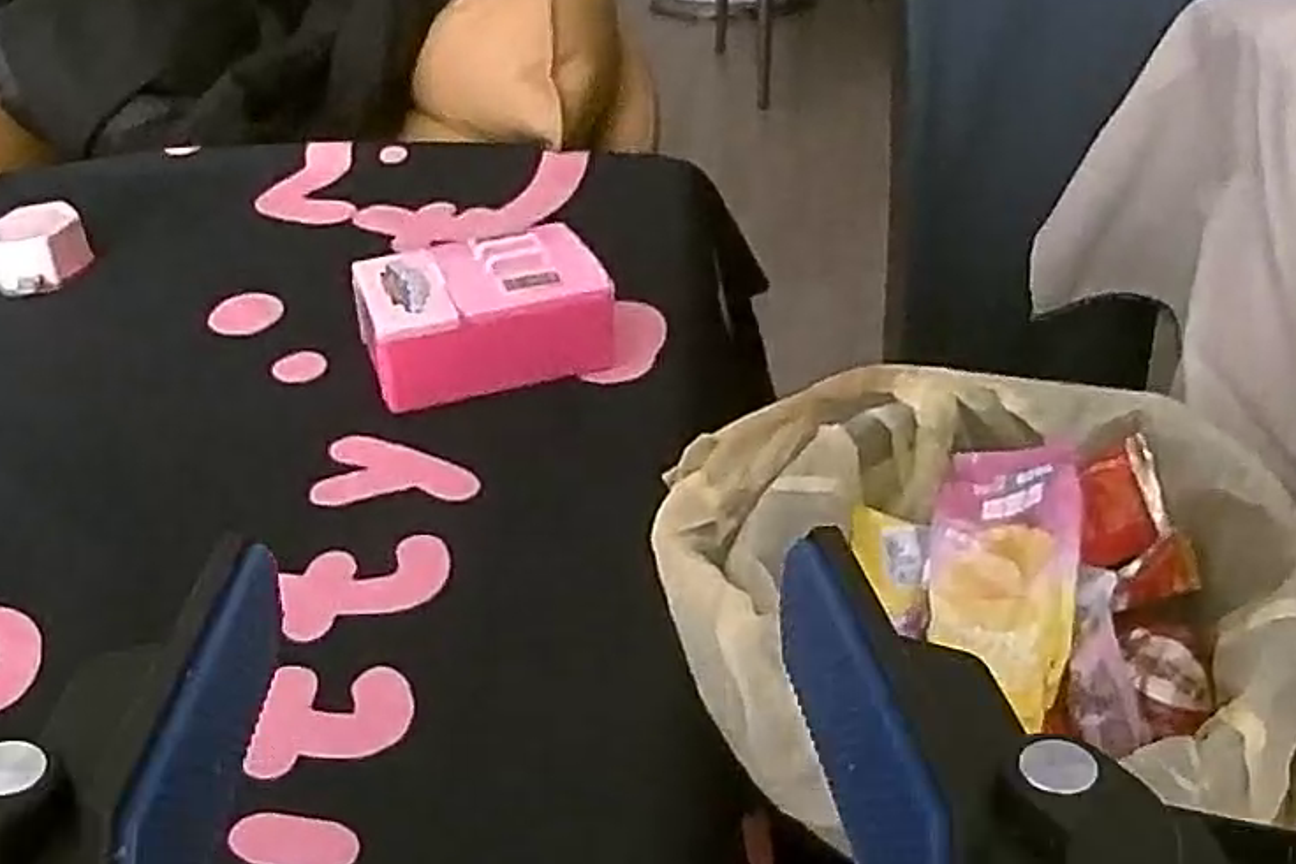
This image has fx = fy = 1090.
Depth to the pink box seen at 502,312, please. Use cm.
47.9
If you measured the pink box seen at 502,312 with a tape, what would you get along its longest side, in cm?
11.2
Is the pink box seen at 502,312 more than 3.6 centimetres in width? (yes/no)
yes
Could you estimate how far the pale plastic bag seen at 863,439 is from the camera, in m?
0.427
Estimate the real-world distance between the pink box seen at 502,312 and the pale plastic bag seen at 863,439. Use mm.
165
